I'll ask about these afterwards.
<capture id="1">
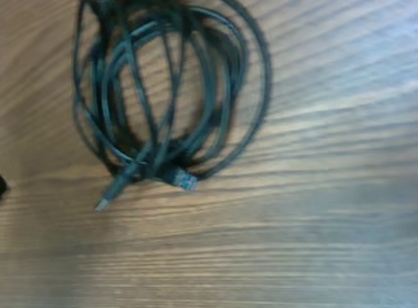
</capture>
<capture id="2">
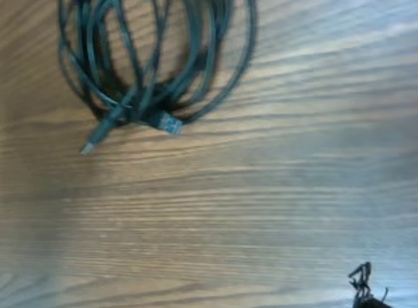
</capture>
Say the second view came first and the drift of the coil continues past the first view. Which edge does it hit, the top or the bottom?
the bottom
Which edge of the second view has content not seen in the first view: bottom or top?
bottom
